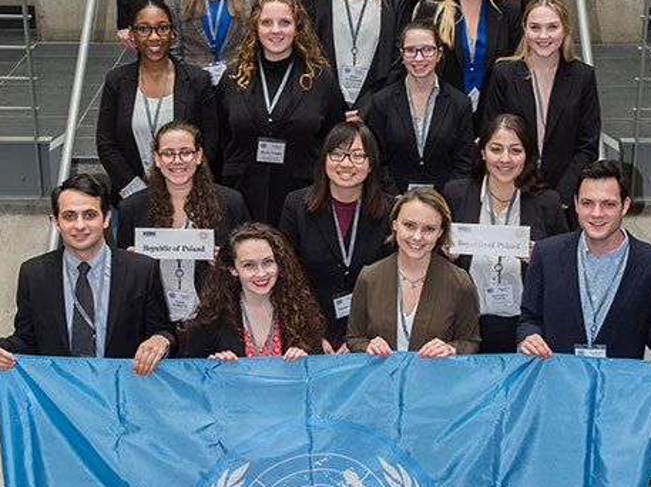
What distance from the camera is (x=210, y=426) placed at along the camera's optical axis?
15.9 ft

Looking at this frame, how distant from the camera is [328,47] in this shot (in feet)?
20.8

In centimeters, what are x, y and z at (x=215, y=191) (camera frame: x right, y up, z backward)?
(-46, 22, -554)

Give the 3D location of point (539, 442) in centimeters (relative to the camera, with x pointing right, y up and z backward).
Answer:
(77, -72, -481)

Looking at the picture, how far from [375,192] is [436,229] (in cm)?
50

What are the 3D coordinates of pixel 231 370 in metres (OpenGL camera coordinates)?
(-0.34, -0.47, -4.89)

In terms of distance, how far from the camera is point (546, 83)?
19.4ft

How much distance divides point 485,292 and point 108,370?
1584 millimetres

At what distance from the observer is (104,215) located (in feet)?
16.6

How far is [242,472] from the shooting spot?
476 cm

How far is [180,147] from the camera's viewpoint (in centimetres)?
545

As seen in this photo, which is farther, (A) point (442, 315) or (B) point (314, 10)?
(B) point (314, 10)

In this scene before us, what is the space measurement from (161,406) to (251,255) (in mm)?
639

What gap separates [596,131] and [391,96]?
0.95 meters

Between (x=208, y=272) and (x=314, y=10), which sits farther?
(x=314, y=10)

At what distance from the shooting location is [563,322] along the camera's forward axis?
16.6 feet

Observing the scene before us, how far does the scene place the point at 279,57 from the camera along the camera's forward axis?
5.90m

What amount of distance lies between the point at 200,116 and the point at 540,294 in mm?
1830

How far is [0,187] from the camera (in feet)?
24.3

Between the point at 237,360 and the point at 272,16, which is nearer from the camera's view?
the point at 237,360

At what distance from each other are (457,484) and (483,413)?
274mm
